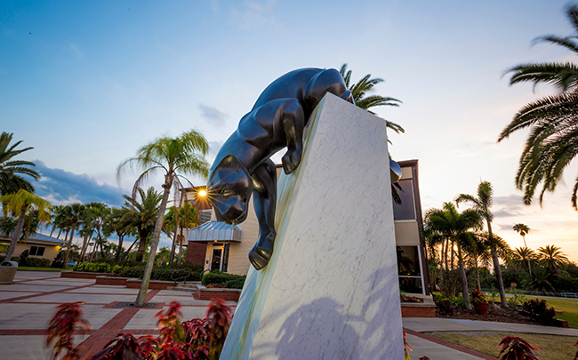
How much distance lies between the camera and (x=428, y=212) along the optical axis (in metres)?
17.5

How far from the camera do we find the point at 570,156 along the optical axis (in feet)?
30.2

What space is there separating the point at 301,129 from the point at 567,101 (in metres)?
11.7

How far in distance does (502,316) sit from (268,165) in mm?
18514

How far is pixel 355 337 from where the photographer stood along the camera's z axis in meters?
1.49

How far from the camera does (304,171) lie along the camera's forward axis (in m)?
1.75

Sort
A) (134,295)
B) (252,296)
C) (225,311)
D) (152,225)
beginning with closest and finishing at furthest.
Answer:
(252,296) → (225,311) → (134,295) → (152,225)

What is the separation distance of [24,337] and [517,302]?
27.7m

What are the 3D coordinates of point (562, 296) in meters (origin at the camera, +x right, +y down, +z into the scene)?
(37.96, 16.17, 37.12)

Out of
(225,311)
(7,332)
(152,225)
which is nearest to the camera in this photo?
(225,311)

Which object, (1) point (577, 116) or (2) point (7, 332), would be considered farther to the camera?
(1) point (577, 116)

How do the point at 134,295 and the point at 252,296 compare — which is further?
the point at 134,295

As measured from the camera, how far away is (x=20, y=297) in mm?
10047

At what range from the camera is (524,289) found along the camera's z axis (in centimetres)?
3972

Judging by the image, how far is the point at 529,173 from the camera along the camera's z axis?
10.3m

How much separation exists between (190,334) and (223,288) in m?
12.4

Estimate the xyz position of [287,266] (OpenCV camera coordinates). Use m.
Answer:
(-0.01, 0.49, 1.53)

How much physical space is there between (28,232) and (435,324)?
23.0 meters

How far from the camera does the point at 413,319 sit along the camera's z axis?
38.9 ft

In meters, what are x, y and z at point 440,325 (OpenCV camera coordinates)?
(5.88, 5.65, 10.37)

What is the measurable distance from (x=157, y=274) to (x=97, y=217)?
105 feet

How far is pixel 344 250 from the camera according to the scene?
1.65m

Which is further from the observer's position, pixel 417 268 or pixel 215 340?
pixel 417 268
